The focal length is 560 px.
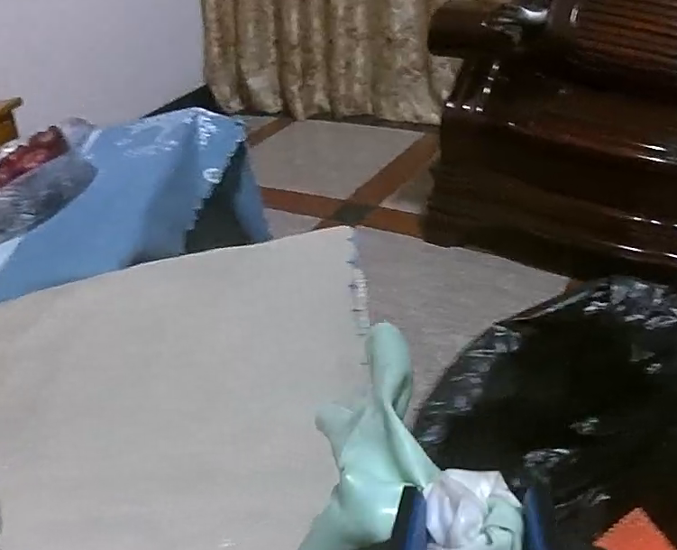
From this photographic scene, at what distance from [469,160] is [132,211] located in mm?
840

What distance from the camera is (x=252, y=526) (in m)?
0.321

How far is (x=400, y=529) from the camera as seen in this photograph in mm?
99

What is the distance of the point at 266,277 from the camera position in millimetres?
542

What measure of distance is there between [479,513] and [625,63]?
1.683 meters

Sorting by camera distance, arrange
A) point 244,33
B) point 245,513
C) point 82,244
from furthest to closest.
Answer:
point 244,33 → point 82,244 → point 245,513

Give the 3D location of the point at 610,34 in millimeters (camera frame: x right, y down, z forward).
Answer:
(763, -767, 1428)

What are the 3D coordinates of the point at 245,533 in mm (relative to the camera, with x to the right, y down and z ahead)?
(-65, 157, 319)

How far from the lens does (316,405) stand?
398 mm

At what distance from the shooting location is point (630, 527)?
0.360m

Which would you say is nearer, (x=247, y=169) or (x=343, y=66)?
(x=247, y=169)

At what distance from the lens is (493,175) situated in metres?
1.273

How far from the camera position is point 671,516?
36.3 cm

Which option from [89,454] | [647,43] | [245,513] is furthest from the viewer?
[647,43]

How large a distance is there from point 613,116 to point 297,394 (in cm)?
123.2

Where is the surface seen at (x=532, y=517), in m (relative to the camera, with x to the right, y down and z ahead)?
(0.038, 0.048, 0.099)

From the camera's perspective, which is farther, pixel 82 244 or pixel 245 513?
pixel 82 244

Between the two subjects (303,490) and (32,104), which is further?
(32,104)

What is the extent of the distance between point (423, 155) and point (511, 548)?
1926mm

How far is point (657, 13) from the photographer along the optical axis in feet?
4.386

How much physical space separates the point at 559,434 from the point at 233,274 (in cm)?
34.2

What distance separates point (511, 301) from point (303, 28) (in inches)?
63.70

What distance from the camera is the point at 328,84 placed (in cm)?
233.3
